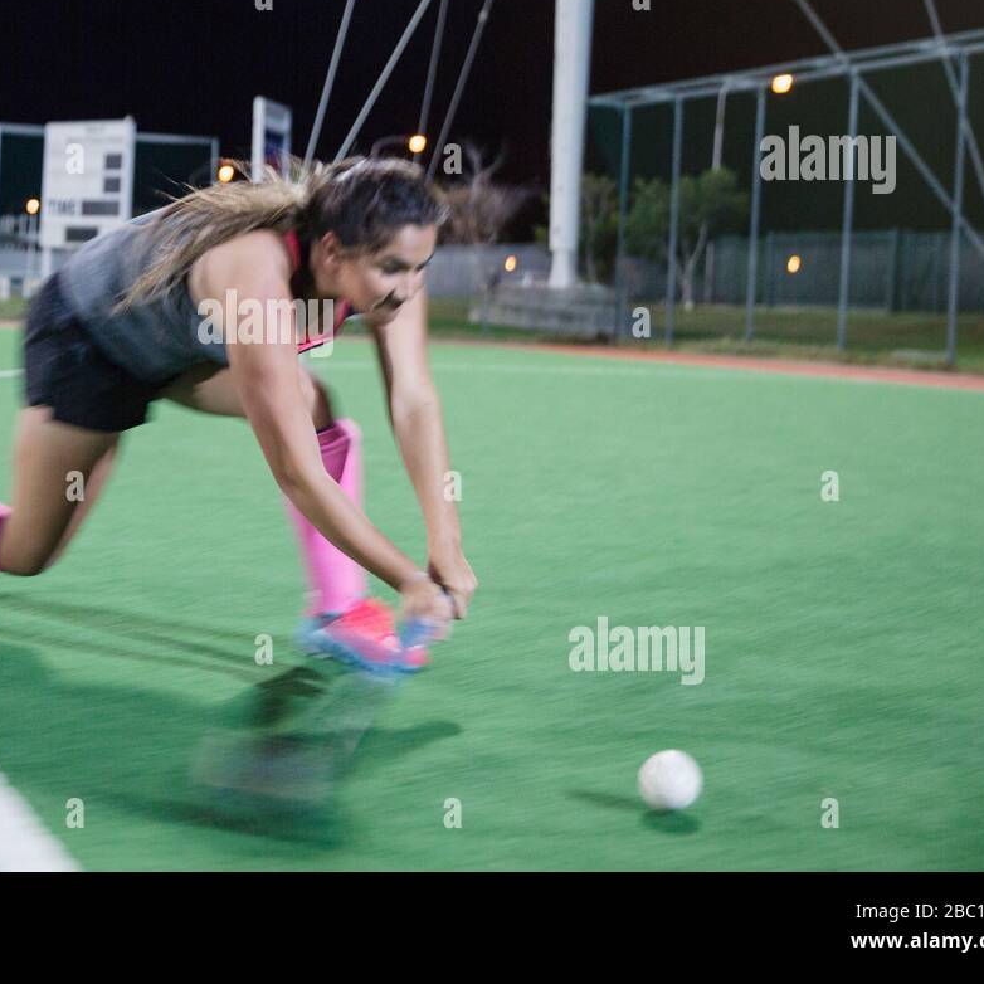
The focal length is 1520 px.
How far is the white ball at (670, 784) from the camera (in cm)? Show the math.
Edges: (637, 780), (703, 780)
Real span ≈ 13.1 cm
Span in pixels = 703 - 637 = 66 px
Distance from the camera = focal length × real span / span in pixels = 1520 × 13.1 / 66 = 301.7 cm
